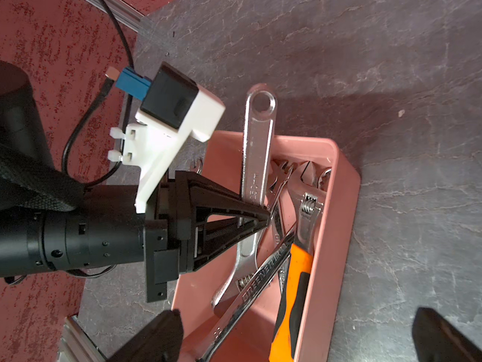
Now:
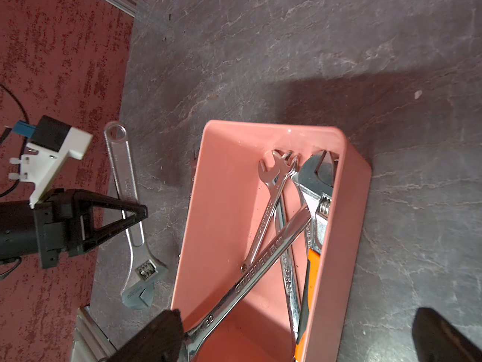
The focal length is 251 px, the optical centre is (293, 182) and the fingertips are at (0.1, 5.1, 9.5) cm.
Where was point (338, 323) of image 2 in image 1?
[330, 320]
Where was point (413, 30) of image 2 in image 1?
[397, 58]
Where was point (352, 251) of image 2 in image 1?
[343, 252]
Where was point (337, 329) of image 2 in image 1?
[329, 325]
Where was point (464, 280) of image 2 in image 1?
[441, 275]
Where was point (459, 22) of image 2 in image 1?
[435, 53]
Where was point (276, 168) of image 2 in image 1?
[274, 176]
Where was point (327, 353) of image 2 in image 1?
[319, 349]
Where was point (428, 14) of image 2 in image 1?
[409, 45]
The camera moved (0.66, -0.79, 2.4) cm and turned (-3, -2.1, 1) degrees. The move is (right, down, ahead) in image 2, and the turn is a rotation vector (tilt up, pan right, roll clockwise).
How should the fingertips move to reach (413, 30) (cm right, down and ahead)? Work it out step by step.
Match in image 1: (397, 58)
Lens distortion: small
Without the rotation = (397, 58) rotated by (3, 2.1, -1) degrees = (409, 37)
Shift in y = 37 − 30 = 7 px, too small to triangulate
Depth by eye ≈ 23.1 cm
Right of the camera ≈ 11.1 cm
Down from the camera ≈ -13.0 cm
Offset = (right, down, depth) − fingertips = (11.1, -13.0, 23.1) − (0.1, 5.1, 9.5) = (11.0, -18.1, 13.6) cm
If I closed now, would that point be between the fingertips? no
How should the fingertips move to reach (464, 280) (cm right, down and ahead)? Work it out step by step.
Match in image 1: (441, 275)
Lens distortion: small
Without the rotation = (441, 275) rotated by (3, 2.1, -1) degrees = (452, 260)
Shift in y = 260 − 280 = -20 px
Pixels from centre = 260 − 182 = 78 px
Depth = (focal length × move down − pixels from centre × move ahead) ÷ shift = (251 × (-0.79) − 78 × 2.4) ÷ (-20) = (-198.29 − 187.2) ÷ (-20) = -385.49 ÷ (-20) = 19.3 cm
Right of the camera ≈ 13.2 cm
Down from the camera ≈ 7.0 cm
Offset = (right, down, depth) − fingertips = (13.2, 7.0, 19.3) − (0.1, 5.1, 9.5) = (13.1, 1.9, 9.8) cm
If I closed now, would that point be between the fingertips? no
